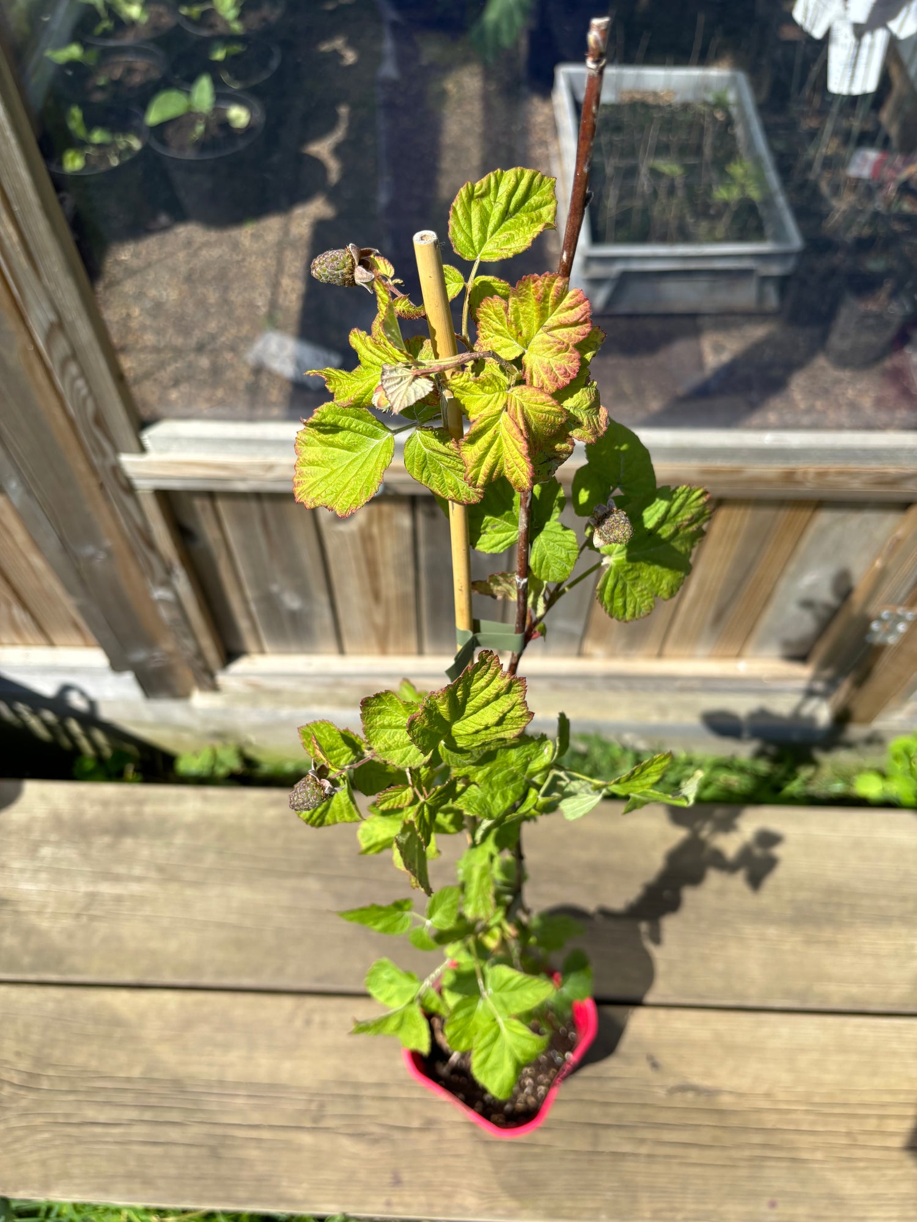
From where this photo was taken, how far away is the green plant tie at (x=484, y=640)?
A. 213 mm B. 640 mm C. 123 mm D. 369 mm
B
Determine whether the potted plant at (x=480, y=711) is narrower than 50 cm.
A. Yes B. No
A
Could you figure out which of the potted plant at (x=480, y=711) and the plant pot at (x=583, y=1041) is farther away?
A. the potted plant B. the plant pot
B
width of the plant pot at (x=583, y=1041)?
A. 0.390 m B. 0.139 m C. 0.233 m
B
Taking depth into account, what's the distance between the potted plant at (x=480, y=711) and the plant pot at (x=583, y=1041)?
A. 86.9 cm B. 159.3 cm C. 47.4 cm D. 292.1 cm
C
